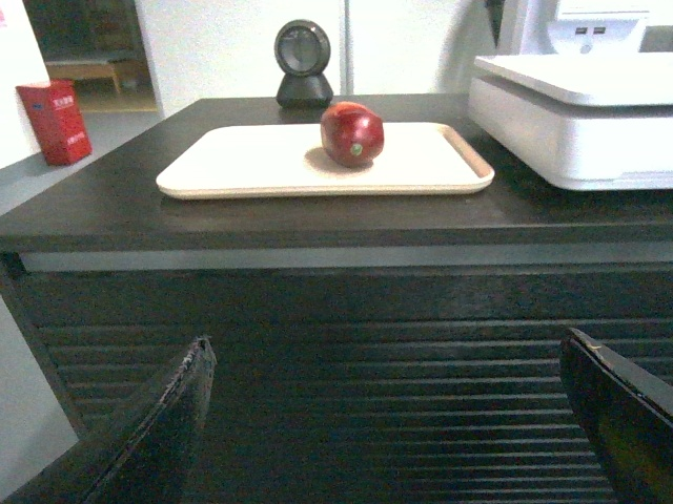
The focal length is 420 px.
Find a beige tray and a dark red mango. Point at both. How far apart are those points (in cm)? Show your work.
Beige tray: pixel (252, 163), depth: about 45.7 cm
Dark red mango: pixel (351, 134), depth: about 39.8 cm
Difference in the image plane: about 10.7 cm
Depth difference = 45.7 - 39.8 = 5.9 cm
Total distance = sqrt(difference in the image plane^2 + depth difference^2) = sqrt(10.7^2 + 5.9^2) = 12.2 cm
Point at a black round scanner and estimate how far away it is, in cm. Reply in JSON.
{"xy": [305, 62], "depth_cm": 71.3}
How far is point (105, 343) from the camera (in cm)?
36.4
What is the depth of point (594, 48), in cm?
59.5
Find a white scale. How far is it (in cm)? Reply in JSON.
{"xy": [588, 126], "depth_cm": 30.5}
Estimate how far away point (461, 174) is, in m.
0.41
